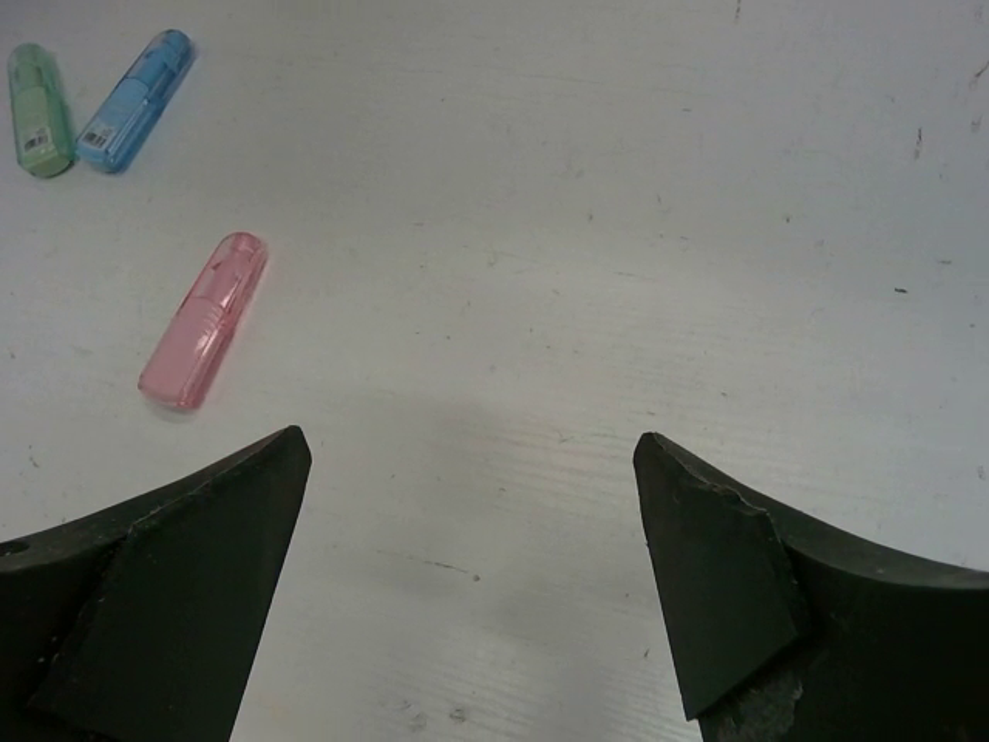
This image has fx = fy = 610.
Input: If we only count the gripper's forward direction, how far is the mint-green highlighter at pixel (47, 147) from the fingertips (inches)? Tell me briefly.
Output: Close to 7.9 inches.
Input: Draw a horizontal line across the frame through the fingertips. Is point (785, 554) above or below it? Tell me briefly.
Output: In the frame, point (785, 554) is below the fingertips.
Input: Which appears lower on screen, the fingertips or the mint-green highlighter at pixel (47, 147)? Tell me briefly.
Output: The fingertips are lower in the image.
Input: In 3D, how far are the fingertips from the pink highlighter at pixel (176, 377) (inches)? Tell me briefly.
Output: 6.7 inches, roughly.
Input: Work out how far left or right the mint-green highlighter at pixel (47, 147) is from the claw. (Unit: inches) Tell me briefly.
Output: About 8.8 inches left, I think.
